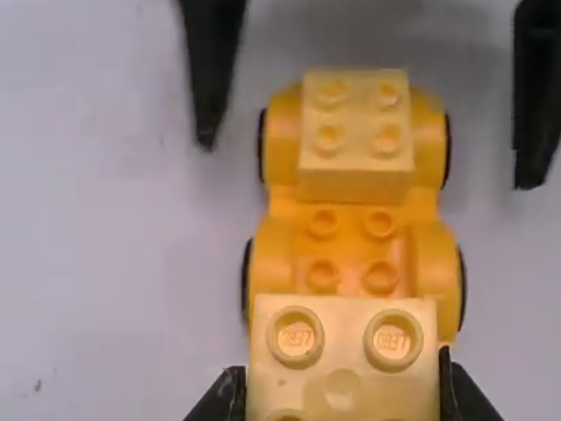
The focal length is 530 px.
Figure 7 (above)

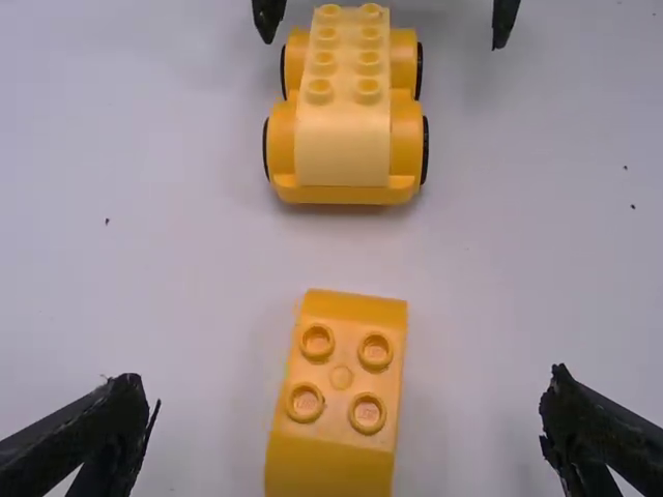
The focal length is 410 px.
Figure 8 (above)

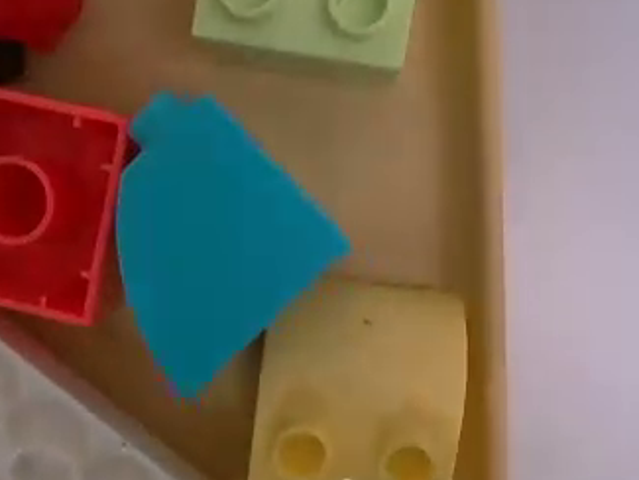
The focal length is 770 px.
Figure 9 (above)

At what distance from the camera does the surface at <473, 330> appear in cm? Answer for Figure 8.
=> Looks like 13.3 centimeters.
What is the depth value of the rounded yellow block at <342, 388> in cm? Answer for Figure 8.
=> I'd estimate 10.1 centimeters.
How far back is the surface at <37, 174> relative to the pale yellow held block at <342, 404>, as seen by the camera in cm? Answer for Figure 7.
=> Depth difference is 11.2 centimeters.
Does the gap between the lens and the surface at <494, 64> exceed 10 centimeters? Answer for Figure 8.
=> yes
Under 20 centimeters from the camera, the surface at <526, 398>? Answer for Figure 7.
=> yes
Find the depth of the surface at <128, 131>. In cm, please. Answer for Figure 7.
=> 20.3 centimeters, roughly.
